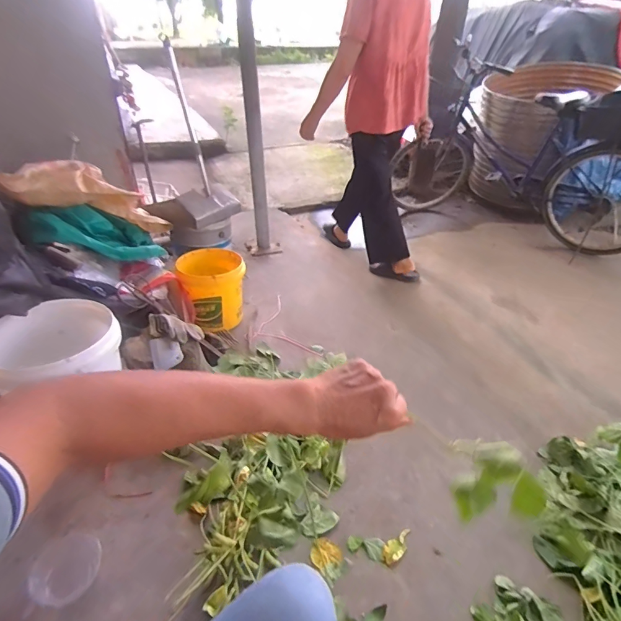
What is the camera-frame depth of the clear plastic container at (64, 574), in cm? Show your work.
Edge pixels: (93, 535), (36, 604)
Real size across the view ≈ 19.6 cm
Apparent size = sqrt((93 - 36)^2 + (604 - 535)^2) = 89 px
Focal length ≈ 400 px
Depth = focal length * real size / apparent size = 400 * 19.6 / 89 = 88.1 cm
